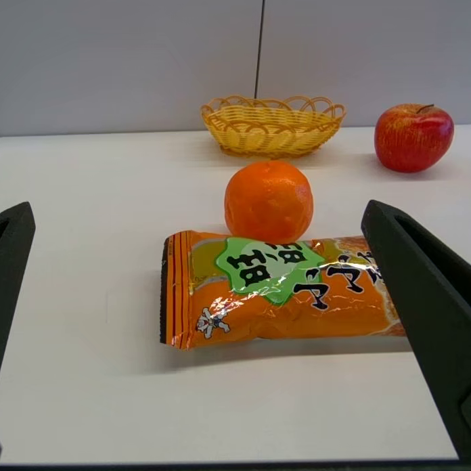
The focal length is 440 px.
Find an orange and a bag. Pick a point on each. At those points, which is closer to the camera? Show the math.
Orange: pixel (267, 199), depth ≈ 34.8 cm
Bag: pixel (281, 291), depth ≈ 28.2 cm
Depths: 28.2 < 34.8
Answer: bag
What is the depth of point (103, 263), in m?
0.380
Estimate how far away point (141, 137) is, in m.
0.636
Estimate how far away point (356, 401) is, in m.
0.261
